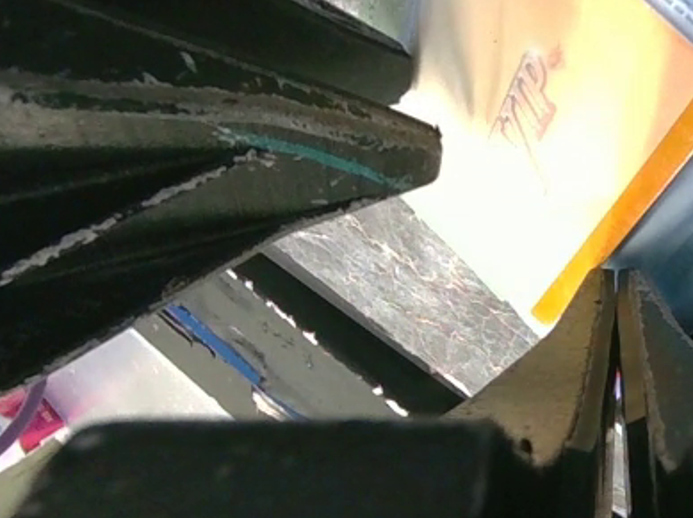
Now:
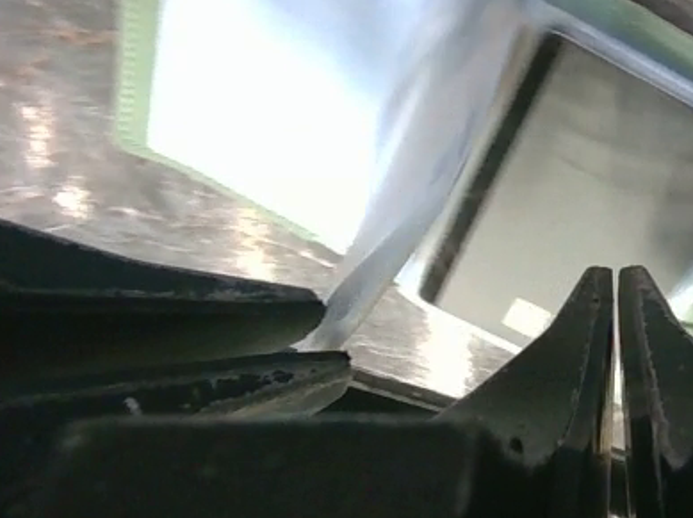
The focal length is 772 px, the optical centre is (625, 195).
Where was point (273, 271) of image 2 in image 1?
[507, 358]
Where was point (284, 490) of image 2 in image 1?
on the gripper
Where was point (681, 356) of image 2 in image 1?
on the gripper
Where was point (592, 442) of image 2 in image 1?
on the gripper
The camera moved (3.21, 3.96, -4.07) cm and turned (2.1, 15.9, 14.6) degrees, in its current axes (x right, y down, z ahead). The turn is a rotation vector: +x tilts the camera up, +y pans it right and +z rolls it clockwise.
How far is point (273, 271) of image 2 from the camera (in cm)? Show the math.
Same point in image 1: (507, 358)
Lens distortion: small
Without the rotation = (507, 358) rotated by (-2.1, -15.9, -14.6) degrees = (327, 457)
Shift in y = 457 - 271 = 186 px
Pixels from centre = 457 - 195 = 262 px
Depth = (focal length × move down - pixels from centre × move ahead) / shift = (772 × 3.96 - 262 × (-4.07)) / 186 = (3057.12 - (-1066.34)) / 186 = 4123.46 / 186 = 22.2 cm
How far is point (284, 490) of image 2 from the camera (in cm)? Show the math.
Same point in image 1: it moves with the camera, so can't triangulate
Depth ≈ 3.2 cm
